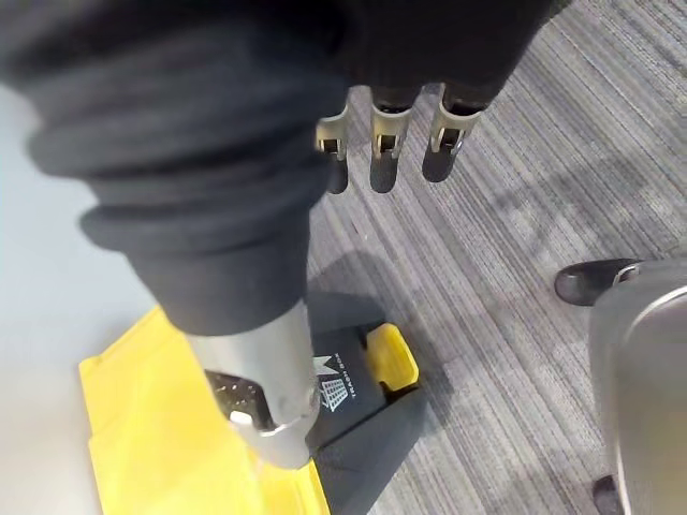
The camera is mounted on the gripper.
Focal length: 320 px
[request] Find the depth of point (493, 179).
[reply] 0.584 m
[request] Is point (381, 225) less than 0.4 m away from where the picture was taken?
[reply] No
